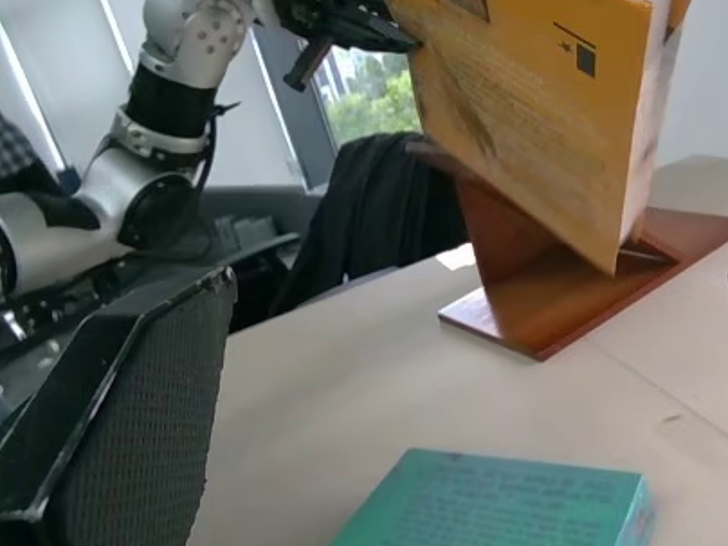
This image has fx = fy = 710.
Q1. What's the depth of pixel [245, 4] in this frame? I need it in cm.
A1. 47.8

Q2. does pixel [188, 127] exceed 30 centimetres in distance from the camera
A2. yes

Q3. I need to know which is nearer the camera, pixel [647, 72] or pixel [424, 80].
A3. pixel [647, 72]

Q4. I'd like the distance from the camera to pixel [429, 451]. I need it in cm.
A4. 44.3

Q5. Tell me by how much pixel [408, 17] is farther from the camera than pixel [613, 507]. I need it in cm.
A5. 11.0

